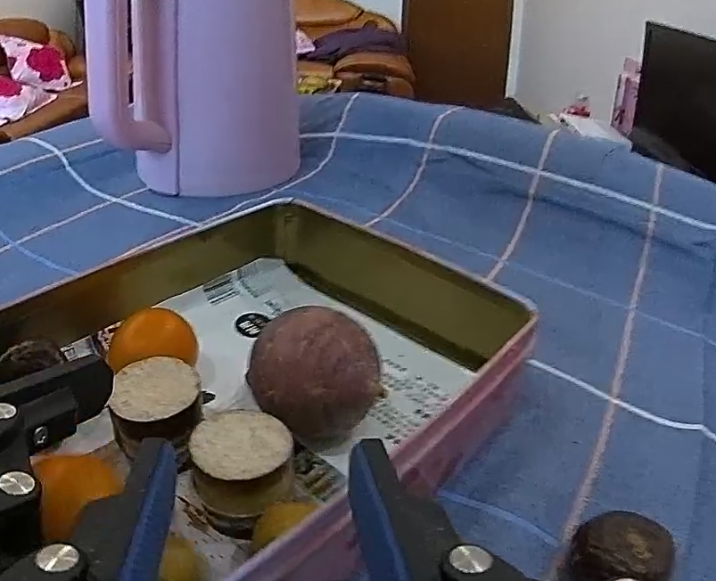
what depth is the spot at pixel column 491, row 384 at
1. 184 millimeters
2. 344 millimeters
1
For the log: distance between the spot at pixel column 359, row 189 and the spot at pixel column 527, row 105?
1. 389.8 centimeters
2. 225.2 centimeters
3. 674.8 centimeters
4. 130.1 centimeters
1
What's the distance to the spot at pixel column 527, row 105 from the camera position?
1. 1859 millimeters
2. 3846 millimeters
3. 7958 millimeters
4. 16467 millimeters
2
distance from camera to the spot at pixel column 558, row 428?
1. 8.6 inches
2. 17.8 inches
1
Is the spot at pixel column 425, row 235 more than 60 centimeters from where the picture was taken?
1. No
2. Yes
1
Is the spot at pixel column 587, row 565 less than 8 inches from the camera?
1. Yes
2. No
1
